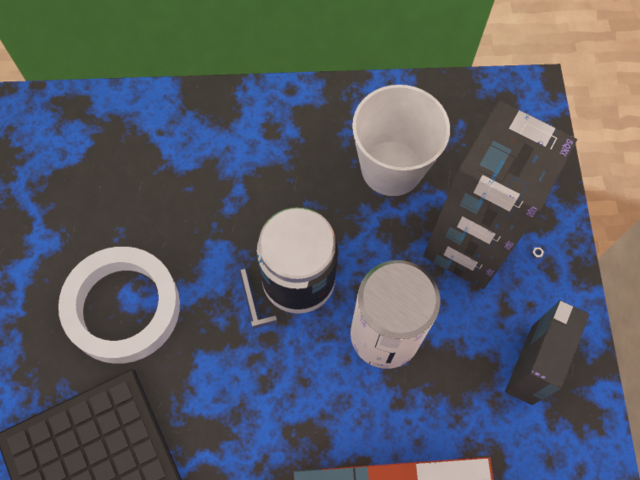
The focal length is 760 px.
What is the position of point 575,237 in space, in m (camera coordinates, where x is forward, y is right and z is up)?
(0.757, 0.255, 0.003)

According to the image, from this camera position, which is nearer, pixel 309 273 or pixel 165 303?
pixel 309 273

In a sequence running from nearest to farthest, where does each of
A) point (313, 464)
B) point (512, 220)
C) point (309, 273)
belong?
point (512, 220), point (309, 273), point (313, 464)

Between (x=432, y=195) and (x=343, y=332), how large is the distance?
0.558 ft

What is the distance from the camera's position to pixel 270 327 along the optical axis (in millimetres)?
718

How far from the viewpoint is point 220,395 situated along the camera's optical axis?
27.35 inches

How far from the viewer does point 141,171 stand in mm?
776

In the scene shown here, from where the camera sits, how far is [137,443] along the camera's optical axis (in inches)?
26.17

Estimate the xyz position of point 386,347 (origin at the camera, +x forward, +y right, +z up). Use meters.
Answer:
(0.625, 0.055, -0.089)

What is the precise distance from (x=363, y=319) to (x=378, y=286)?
1.14 inches

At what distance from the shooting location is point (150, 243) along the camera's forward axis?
2.453 feet

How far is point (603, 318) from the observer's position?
726 mm

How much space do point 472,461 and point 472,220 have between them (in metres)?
0.20

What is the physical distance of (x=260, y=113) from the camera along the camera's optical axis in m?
0.80

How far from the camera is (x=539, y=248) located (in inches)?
29.37

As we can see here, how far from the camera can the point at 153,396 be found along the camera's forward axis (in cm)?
69.3

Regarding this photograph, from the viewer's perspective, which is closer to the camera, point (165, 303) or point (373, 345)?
point (373, 345)

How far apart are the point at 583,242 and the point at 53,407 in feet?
1.73

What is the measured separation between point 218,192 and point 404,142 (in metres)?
0.20

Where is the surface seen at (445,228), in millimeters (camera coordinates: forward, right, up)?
(665, 110, 10)

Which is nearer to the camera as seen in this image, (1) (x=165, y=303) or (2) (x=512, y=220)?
(2) (x=512, y=220)

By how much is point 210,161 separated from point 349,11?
464 millimetres

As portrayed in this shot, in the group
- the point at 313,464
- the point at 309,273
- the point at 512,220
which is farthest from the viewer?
the point at 313,464
